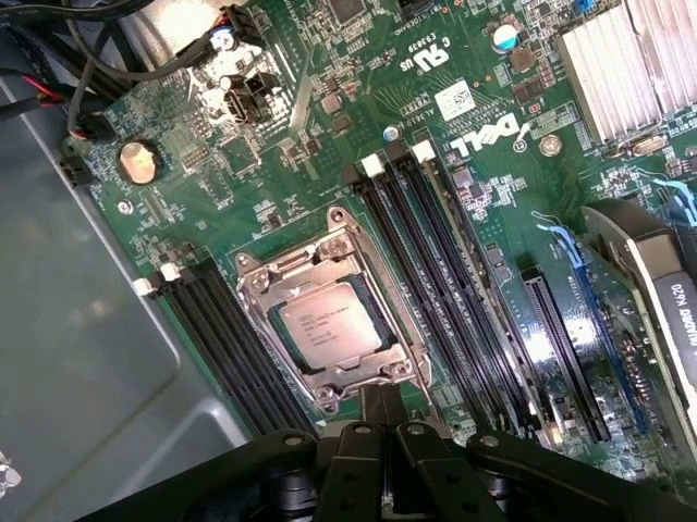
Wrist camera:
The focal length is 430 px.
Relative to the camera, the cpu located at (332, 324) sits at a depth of 21.0 cm.
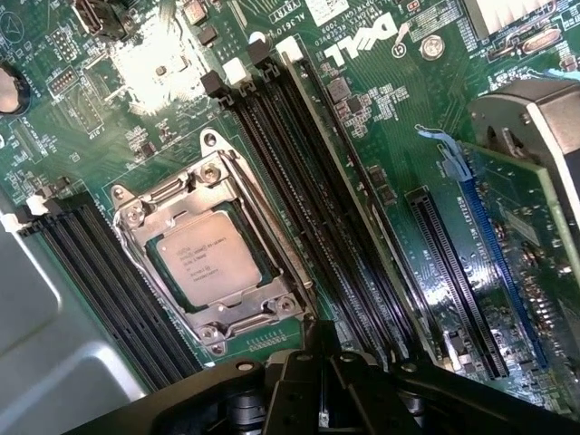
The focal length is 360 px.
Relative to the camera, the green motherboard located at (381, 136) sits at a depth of 14.0 cm.
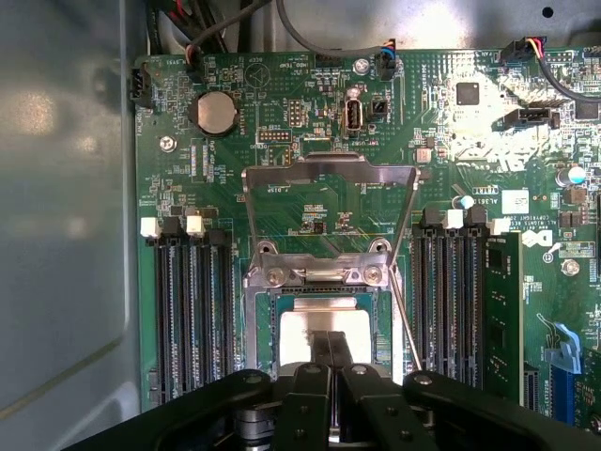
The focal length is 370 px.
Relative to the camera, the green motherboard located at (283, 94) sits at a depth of 17.9 cm.
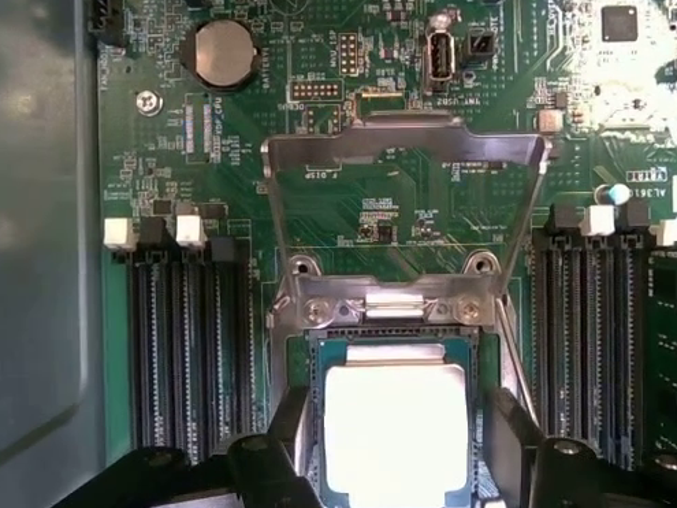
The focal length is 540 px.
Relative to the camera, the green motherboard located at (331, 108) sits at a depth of 16.6 cm.
